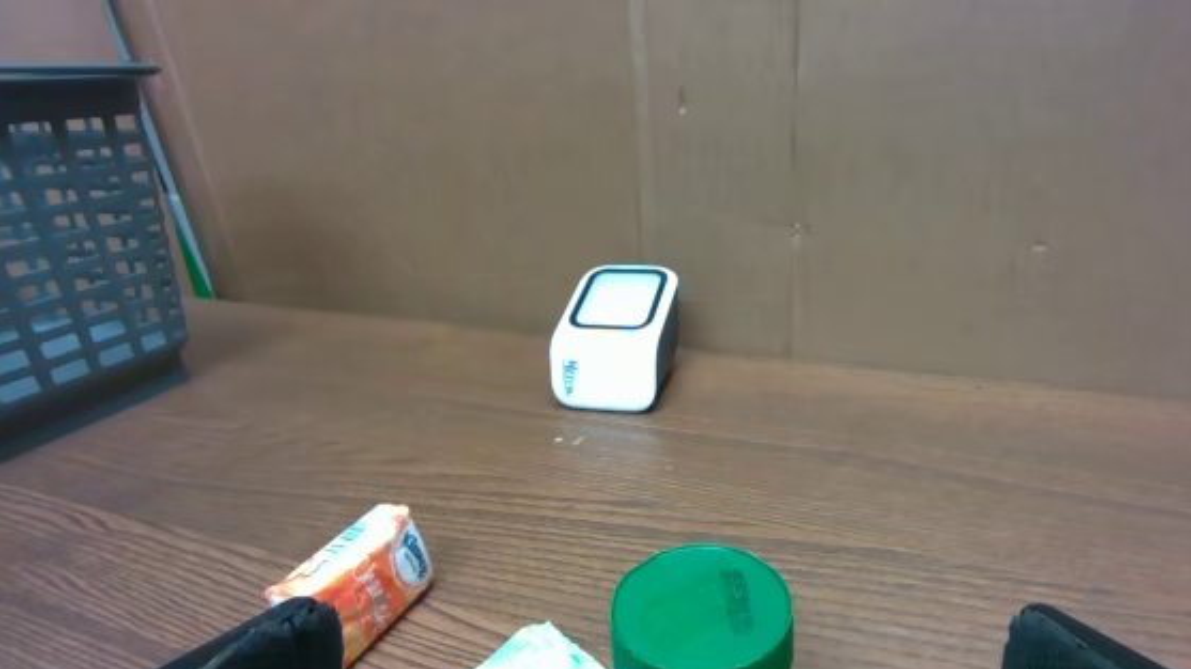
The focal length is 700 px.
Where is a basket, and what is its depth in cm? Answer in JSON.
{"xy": [90, 306], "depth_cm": 57.5}
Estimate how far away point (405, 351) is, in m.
0.721
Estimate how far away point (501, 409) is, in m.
0.584
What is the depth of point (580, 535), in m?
0.424
